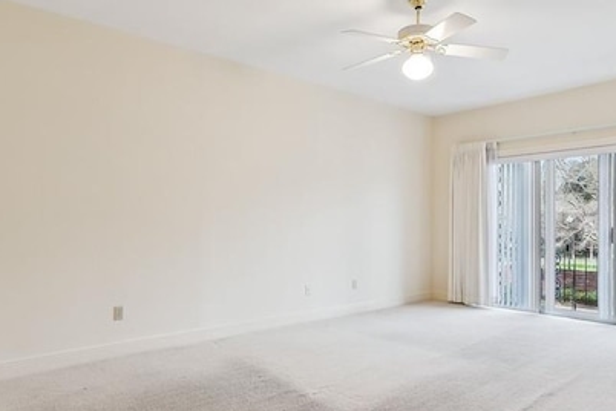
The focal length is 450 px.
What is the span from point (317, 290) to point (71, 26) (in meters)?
3.40

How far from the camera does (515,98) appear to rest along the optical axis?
217 inches

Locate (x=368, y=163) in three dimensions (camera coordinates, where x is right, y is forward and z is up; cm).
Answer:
(79, 573, 53)

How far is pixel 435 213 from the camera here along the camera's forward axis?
6446mm

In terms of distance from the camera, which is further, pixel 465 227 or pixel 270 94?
pixel 465 227

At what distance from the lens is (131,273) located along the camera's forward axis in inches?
152

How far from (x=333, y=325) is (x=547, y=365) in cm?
213

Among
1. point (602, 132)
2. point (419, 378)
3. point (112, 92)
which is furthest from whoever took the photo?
point (602, 132)

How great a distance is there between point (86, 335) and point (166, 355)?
625 mm

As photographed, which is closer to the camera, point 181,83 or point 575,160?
point 181,83

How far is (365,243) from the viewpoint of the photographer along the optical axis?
5644 mm

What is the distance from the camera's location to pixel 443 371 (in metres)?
3.33

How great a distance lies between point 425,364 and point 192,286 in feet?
7.12

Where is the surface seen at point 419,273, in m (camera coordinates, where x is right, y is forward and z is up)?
(1.59, 6.28, -0.97)

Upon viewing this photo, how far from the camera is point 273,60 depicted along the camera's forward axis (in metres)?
4.45

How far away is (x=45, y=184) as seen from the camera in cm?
350

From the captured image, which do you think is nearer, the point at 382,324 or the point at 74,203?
the point at 74,203

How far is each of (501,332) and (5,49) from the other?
4.90 m

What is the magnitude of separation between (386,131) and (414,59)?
9.71ft

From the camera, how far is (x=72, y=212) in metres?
3.62

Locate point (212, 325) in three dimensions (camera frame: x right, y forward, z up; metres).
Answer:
(-0.89, 4.32, -1.15)

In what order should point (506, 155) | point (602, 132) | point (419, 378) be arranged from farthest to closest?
point (506, 155) → point (602, 132) → point (419, 378)

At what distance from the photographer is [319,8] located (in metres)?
3.30
